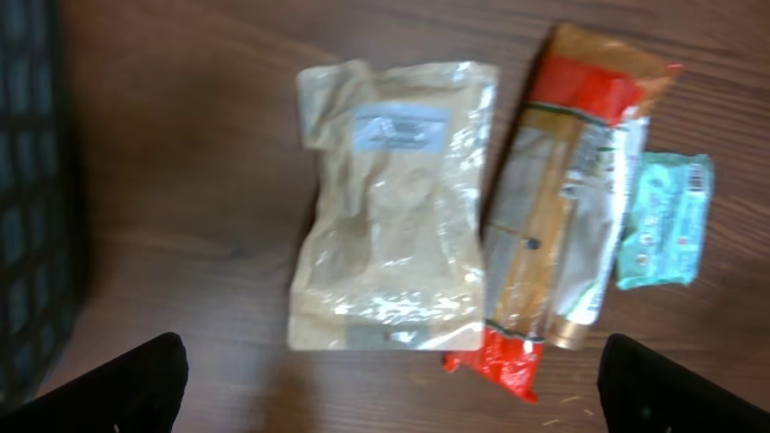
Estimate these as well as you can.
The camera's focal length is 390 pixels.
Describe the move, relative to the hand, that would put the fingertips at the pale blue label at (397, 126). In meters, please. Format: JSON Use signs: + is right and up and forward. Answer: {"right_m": 0.008, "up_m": 0.007, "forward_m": 0.208}
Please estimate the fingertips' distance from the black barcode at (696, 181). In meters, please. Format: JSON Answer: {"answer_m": 0.387}
